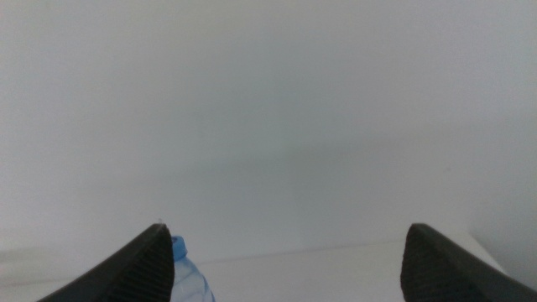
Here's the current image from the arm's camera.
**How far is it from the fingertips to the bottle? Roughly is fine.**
11 inches

